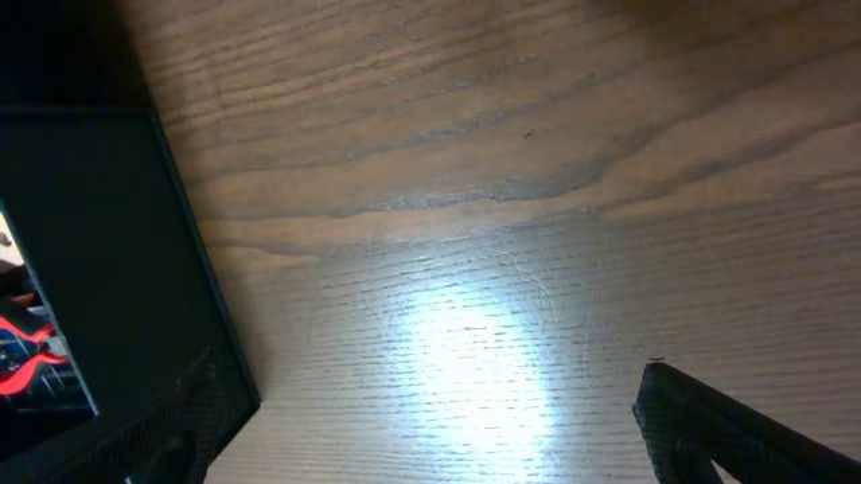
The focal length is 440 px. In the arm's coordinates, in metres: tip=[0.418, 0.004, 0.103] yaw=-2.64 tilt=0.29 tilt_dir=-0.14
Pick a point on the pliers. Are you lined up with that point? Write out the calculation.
Pliers: pixel (22, 323)
Going straight down, the gripper lands at: (484, 253)
Error right in the image ≈ -0.250 m
Error up in the image ≈ -0.049 m
Image right, in the arm's axes = (cos(yaw), sin(yaw)) = (cos(-2.64), sin(-2.64)) = (-0.877, -0.481)
Image up, in the arm's axes = (-sin(yaw), cos(yaw)) = (0.481, -0.877)
Move = error right × image right + error up × image up = -0.250 × (-0.877, -0.481) + (-0.049) × (0.481, -0.877) = (0.196, 0.163) m
Target = tip + move = (0.418, 0.004) + (0.196, 0.163) = (0.614, 0.167) m
Length of the move = √(0.196² + 0.163²) = 0.255 m
Lined up (within 0.02 m)? 0.255 ≥ 0.02, so no
